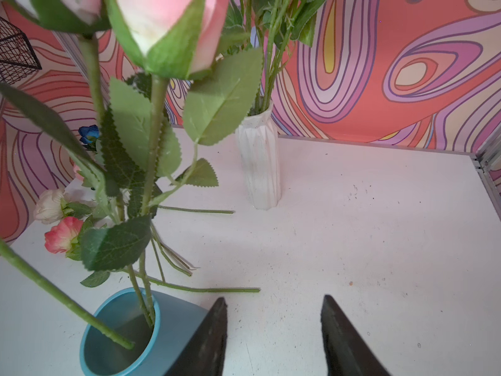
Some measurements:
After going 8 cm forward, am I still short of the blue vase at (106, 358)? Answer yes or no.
No
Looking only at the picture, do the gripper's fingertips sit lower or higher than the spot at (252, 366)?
Higher
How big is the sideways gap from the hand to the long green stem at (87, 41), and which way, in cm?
Left by 8.6 cm
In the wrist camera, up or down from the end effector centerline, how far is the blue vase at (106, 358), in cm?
Down by 14.5 cm
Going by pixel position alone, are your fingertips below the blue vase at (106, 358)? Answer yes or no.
No
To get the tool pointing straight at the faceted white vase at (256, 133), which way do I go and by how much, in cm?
Left by 3.1 cm / up by 0.2 cm
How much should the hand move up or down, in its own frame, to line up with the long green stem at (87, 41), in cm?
Up by 10.1 cm
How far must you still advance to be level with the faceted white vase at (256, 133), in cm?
30.8 cm
